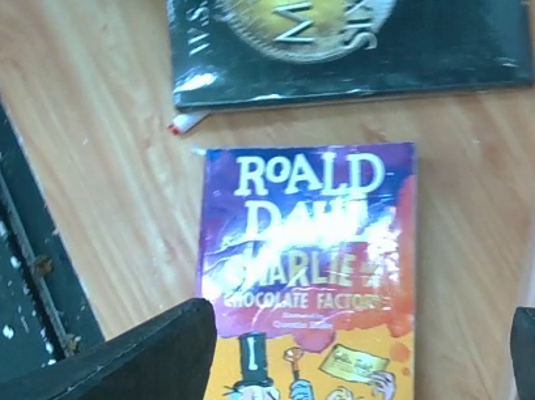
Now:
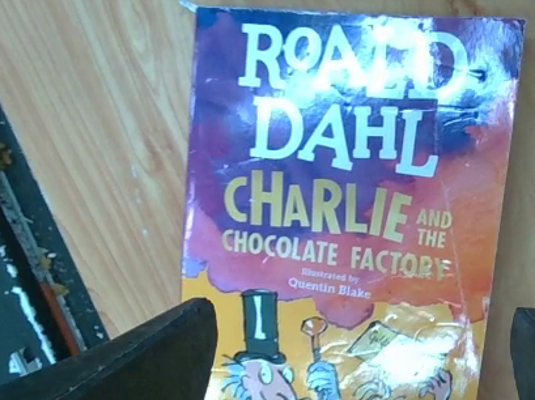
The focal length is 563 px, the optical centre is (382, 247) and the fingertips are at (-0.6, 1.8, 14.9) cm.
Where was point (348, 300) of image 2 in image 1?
[317, 331]
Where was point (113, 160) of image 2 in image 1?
[139, 255]
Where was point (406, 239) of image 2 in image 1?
[354, 284]
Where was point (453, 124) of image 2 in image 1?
[377, 206]
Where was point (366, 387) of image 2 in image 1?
[334, 394]
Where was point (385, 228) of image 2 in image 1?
[339, 278]
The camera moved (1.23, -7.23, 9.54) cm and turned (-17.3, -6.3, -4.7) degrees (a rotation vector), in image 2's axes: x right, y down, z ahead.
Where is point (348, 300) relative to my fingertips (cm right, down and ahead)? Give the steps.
Same point in image 1: (317, 331)
Lens distortion: small
Without the rotation = (317, 331) rotated by (17.3, 6.3, 4.7) degrees = (380, 157)
Shift in y = 157 - 300 = -143 px
Pixels from centre = 157 - 247 = -90 px
Depth = (focal length · move down - pixels from centre · move ahead) / shift = (563 · (-7.23) - (-90) · 9.54) / (-143) = (-4070.49 - (-858.6)) / (-143) = -3211.89 / (-143) = 22.5 cm
Right of the camera = (x - centre x) · depth / focal length = (348 - 382) · 22.5 / 563 = -1.4 cm
Down from the camera = (y - centre y) · depth / focal length = (300 - 247) · 22.5 / 563 = 2.1 cm
From the fingertips = (right, down, depth) - fingertips = (-1.4, 2.1, 22.5) - (-0.6, 1.8, 14.9) = (-0.8, 0.3, 7.6) cm
Between the fingers? no
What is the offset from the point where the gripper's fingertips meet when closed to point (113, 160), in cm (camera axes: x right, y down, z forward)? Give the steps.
Same point in image 1: (139, 255)
Lens distortion: small
Without the rotation = (139, 255) rotated by (17.3, 6.3, 4.7) degrees = (207, 66)
Shift in x = 207 - 113 = 94 px
Pixels from centre = 207 - 382 = -175 px
Depth = (focal length · move right - pixels from centre · move ahead) / shift = (563 · 1.23 - (-175) · 9.54) / 94 = (692.49 - (-1669.5)) / 94 = 2361.99 / 94 = 25.1 cm
Right of the camera = (x - centre x) · depth / focal length = (113 - 382) · 25.1 / 563 = -12.0 cm
Down from the camera = (y - centre y) · depth / focal length = (160 - 247) · 25.1 / 563 = -3.9 cm
From the fingertips = (right, down, depth) - fingertips = (-12.0, -3.9, 25.1) - (-0.6, 1.8, 14.9) = (-11.4, -5.7, 10.2) cm
Between the fingers? no
